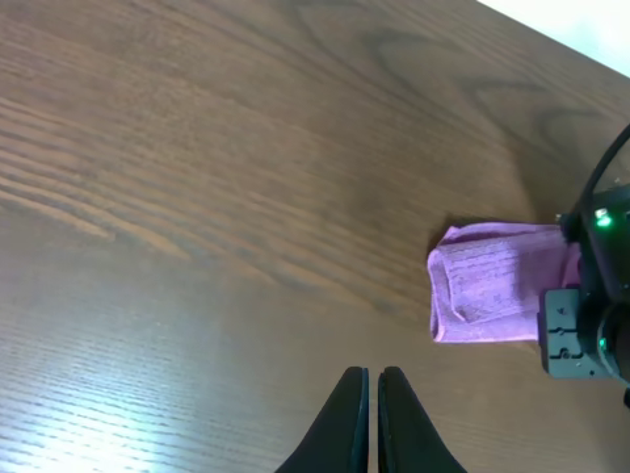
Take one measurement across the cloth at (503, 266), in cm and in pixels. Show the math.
Physical size ≈ 11.7 cm
Opposite edges: (503, 224), (503, 340)
Size in pixels = 340 - 224 = 116 px
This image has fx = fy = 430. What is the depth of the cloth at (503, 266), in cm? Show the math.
Depth = focal length × physical size / size in pixels = 430 × 11.7 / 116 = 43.4 cm
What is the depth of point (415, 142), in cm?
42.1
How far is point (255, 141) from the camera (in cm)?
37.4
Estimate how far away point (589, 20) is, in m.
0.474
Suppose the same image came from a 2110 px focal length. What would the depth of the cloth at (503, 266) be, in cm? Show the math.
Depth = focal length × physical size / size in pixels = 2110 × 11.7 / 116 = 212.8 cm
